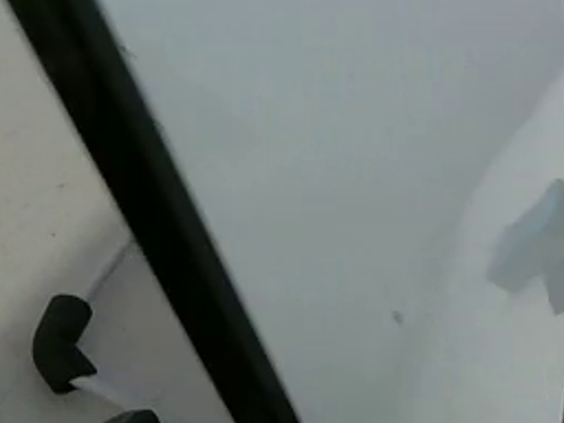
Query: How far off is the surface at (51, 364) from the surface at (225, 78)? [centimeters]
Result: Roughly 13.1 cm
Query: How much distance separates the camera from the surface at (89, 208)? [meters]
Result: Roughly 0.263 m
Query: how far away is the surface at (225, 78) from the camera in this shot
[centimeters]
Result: Roughly 10.8 cm
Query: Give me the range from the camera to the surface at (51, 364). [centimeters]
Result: Roughly 21.7 cm
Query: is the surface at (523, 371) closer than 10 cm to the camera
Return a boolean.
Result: False
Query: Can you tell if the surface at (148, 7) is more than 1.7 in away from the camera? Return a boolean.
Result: True
